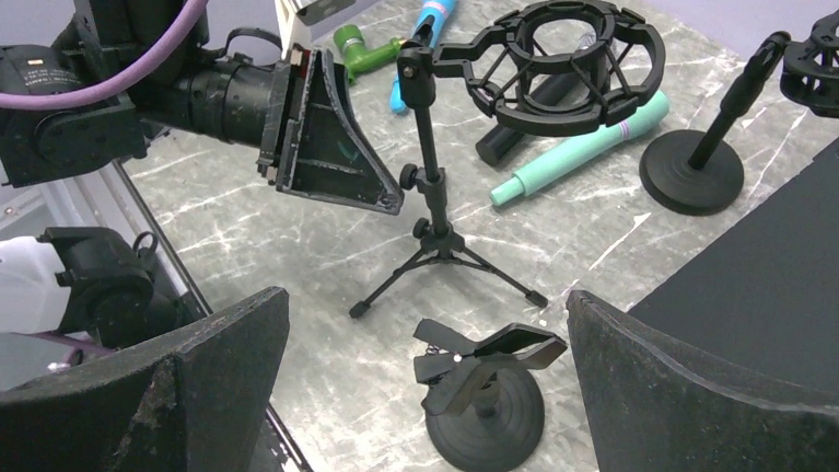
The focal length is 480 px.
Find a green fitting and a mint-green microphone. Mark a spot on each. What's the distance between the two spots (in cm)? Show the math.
Green fitting: pixel (362, 59), depth: about 63.6 cm
Mint-green microphone: pixel (581, 148), depth: about 53.1 cm
Gap in the image plane: about 29.8 cm
Depth gap = 63.6 - 53.1 = 10.5 cm
Total distance = sqrt(gap in the image plane^2 + depth gap^2) = sqrt(29.8^2 + 10.5^2) = 31.6 cm
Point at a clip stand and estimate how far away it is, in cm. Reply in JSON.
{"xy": [695, 181], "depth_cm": 51.6}
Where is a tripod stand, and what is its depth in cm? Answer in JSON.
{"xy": [440, 240], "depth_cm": 45.5}
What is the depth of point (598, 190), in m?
0.540
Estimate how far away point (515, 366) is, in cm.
24.0
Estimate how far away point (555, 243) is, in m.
0.515
